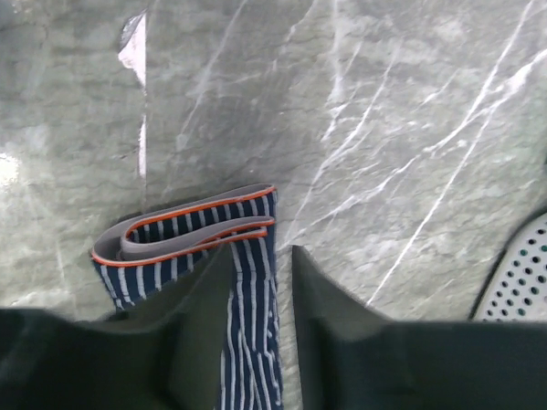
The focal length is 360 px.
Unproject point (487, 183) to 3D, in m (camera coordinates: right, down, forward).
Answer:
(0.161, -0.016, 0.267)

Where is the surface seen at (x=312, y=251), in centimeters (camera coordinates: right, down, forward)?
(2.4, 2.9, 22.1)

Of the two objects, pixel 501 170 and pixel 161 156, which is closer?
pixel 161 156

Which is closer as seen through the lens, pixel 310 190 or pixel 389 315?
pixel 310 190

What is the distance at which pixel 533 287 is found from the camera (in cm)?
29.1

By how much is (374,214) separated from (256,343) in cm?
10.9

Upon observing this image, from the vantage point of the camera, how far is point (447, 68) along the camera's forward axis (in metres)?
0.201

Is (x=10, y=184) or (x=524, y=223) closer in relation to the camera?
(x=10, y=184)

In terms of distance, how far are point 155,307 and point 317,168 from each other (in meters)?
0.131

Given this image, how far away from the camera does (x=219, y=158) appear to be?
0.550 ft

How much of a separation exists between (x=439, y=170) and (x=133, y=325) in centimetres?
22.3

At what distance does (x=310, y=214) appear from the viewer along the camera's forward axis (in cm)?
20.7

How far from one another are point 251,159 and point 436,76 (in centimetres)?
11.6

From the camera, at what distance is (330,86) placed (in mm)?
175

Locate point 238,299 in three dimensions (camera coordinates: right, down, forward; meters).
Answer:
(-0.018, 0.049, 0.182)

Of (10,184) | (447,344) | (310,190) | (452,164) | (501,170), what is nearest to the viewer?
(447,344)

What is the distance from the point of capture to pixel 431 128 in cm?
21.6

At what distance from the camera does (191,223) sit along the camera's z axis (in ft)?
0.528

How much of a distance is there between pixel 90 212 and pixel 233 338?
0.334 feet

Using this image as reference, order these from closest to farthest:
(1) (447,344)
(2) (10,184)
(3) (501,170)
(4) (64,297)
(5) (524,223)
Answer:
(1) (447,344) < (2) (10,184) < (4) (64,297) < (3) (501,170) < (5) (524,223)

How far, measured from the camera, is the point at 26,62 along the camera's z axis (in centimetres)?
12.2

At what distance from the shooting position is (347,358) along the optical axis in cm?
4.3

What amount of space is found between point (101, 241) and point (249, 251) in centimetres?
6.5
